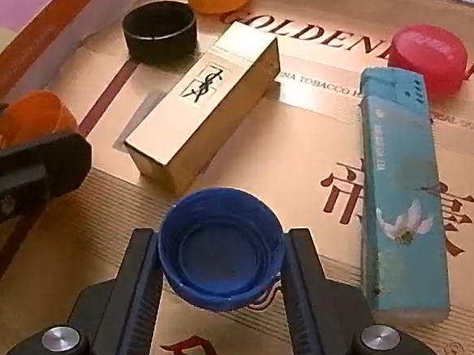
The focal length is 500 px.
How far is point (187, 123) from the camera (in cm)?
15.3
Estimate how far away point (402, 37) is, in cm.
17.7
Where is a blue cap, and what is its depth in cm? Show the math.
Position in the image: (218, 240)
Endpoints: (221, 187), (221, 311)
Size in pixels = 311 - 187 = 124 px
Real size ~ 3.1 cm
Distance = focal length * real size / size in pixels = 500 * 3.1 / 124 = 12.5 cm
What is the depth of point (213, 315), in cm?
13.4
